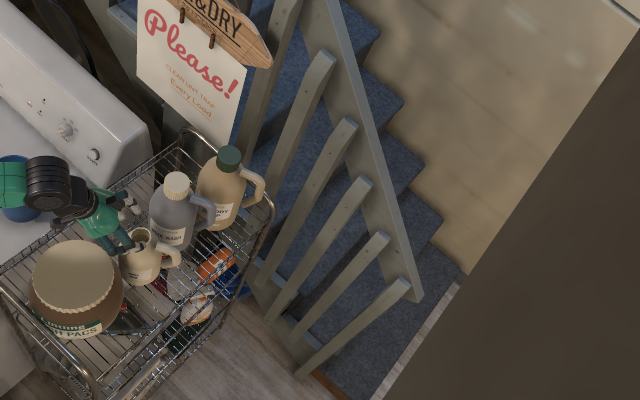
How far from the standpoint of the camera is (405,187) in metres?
2.300

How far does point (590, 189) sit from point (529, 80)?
1852 mm

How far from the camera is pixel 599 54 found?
168.4cm

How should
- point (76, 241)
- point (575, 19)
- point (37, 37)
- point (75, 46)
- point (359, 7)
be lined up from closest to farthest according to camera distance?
point (76, 241)
point (37, 37)
point (575, 19)
point (359, 7)
point (75, 46)

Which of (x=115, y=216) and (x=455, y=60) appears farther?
(x=455, y=60)

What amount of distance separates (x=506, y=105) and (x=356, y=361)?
1.171m

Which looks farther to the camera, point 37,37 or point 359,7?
point 359,7

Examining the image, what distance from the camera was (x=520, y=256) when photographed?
0.631ft

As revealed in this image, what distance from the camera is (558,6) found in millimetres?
1674

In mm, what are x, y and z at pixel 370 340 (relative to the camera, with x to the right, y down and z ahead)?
(214, 596, 2352)

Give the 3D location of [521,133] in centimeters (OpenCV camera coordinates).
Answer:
(73.5, -24.3, 202.3)

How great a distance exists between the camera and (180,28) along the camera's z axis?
1242 millimetres

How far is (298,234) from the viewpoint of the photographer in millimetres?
2040

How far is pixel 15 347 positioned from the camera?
174.4 cm

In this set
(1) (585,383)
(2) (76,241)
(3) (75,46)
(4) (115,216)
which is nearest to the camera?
(1) (585,383)

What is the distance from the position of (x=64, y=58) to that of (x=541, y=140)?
61.72 inches

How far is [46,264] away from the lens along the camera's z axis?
3.617ft

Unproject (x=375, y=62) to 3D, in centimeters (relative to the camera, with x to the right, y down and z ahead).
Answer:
(22.5, -55.8, 224.9)

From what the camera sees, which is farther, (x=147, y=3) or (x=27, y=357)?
(x=27, y=357)

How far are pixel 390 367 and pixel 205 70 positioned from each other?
154.8cm

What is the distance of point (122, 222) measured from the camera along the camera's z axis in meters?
1.726

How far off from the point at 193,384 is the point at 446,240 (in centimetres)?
130.5

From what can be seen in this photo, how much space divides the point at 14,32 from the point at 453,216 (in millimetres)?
1831
